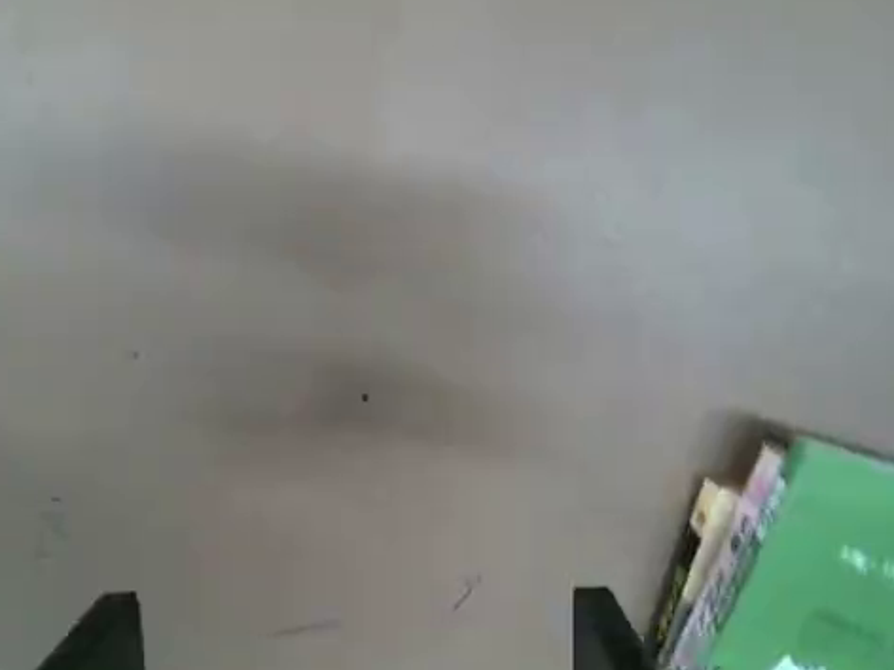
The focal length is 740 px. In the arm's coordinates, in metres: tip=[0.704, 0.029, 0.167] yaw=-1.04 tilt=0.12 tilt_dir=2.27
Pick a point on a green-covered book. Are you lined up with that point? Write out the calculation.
Green-covered book: pixel (870, 608)
Where the gripper would land: (430, 414)
Error right in the image ~ 0.161 m
Error up in the image ~ -0.057 m
Image right, in the arm's axes = (cos(yaw), sin(yaw)) = (cos(-1.04), sin(-1.04)) = (0.506, -0.862)
Image up, in the arm's axes = (-sin(yaw), cos(yaw)) = (0.862, 0.506)
Move = error right * image right + error up * image up = 0.161 * (0.506, -0.862) + (-0.057) * (0.862, 0.506) = (0.032, -0.168) m
New position = tip + move = (0.704, 0.029) + (0.032, -0.168) = (0.736, -0.139) m
Length of the move = sqrt(0.032**2 + (-0.168)**2) = 0.171 m
Lined up (within 0.02 m)? 0.171 >= 0.02, so no
